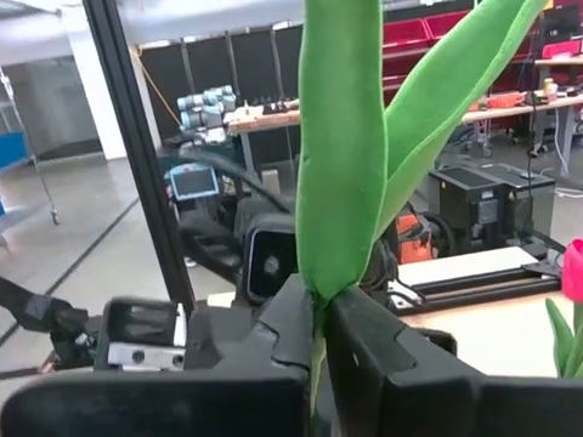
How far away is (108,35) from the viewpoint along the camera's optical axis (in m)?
0.547

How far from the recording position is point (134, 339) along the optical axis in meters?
0.208

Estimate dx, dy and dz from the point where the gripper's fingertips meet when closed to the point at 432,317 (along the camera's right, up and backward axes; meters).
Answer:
(0.256, -0.166, -0.629)

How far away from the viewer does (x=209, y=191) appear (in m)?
2.696

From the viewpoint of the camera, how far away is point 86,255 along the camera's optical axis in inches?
134.95

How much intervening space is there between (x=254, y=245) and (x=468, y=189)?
222.9cm

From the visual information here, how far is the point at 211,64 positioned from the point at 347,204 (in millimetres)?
4775

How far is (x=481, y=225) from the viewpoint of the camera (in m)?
2.252

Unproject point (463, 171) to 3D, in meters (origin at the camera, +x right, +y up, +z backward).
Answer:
(1.087, 0.296, -2.512)

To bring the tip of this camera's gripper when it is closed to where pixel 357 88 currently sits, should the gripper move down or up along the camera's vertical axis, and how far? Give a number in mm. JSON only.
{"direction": "up", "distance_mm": 47}

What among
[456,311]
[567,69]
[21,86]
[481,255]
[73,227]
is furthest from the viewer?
[21,86]

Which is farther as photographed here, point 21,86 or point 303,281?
point 21,86

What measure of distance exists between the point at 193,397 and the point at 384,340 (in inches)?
1.67

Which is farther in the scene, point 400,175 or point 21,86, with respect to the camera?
point 21,86

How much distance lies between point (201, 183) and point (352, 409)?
2672 mm

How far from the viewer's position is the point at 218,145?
2.634 m

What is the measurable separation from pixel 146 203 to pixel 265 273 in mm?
474

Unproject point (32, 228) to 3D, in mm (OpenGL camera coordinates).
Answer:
(-2864, -114, -4249)

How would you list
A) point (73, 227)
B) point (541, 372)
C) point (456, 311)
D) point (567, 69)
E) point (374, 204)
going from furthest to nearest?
point (73, 227), point (567, 69), point (456, 311), point (541, 372), point (374, 204)

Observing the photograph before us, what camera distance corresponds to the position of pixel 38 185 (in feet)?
15.715

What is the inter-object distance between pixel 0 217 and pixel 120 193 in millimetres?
1362

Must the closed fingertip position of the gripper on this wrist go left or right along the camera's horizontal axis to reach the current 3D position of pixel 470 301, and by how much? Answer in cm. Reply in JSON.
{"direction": "right", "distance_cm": 33.5}

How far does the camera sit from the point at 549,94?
305.3 centimetres

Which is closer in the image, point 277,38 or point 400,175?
point 400,175

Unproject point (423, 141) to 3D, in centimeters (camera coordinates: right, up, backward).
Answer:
(3.7, 2.1, -11.0)

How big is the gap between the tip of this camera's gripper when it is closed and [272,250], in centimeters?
11.4

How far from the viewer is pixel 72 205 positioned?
4.828m
